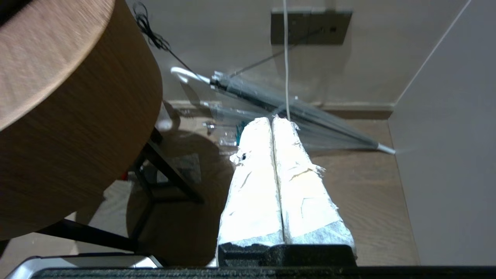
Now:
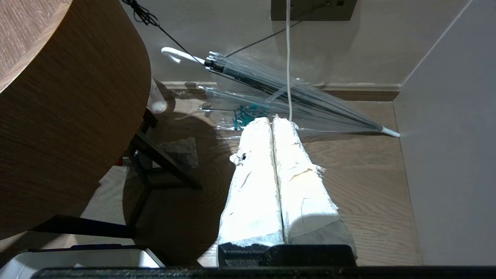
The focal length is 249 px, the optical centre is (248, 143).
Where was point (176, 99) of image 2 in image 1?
[181, 118]
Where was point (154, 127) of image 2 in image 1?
[159, 144]
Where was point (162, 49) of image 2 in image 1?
[172, 69]
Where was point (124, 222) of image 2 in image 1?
[127, 235]
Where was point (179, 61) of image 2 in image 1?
[186, 81]
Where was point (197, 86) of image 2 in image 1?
[202, 103]
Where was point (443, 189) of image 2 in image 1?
[438, 201]
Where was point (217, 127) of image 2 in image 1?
[220, 142]
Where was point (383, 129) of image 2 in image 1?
[379, 146]
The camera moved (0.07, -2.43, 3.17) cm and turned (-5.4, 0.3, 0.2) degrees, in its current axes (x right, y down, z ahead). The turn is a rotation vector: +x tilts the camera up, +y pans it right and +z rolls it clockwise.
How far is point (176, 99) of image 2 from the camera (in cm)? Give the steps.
In image 1: (181, 118)
Lens distortion: small
With the camera's turn undone = (181, 118) rotated by (5.4, -0.3, -0.2) degrees = (179, 94)
Disparity in y = 94 - 99 = -5 px, too small to triangulate
Depth ≈ 86.4 cm
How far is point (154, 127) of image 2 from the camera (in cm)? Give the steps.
In image 1: (159, 144)
Lens distortion: small
With the camera's turn undone = (159, 144) rotated by (5.4, -0.3, -0.2) degrees = (157, 121)
Disparity in y = 121 - 127 = -6 px, too small to triangulate
Depth ≈ 83.2 cm
